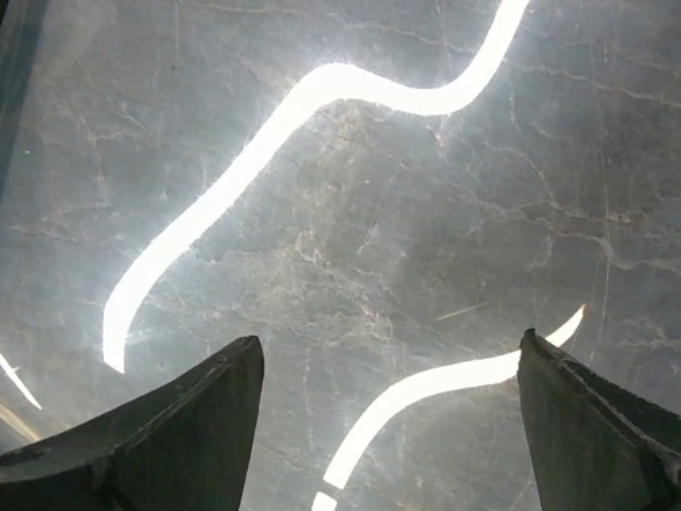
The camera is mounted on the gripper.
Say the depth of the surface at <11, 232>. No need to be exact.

~10 inches

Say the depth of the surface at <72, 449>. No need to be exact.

~3 inches

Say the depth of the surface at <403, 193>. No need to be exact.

~7 inches

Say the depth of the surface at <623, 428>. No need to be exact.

~3 inches

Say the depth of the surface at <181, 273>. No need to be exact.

~9 inches

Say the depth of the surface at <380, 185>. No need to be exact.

~7 inches

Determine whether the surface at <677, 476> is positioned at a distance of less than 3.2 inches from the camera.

yes

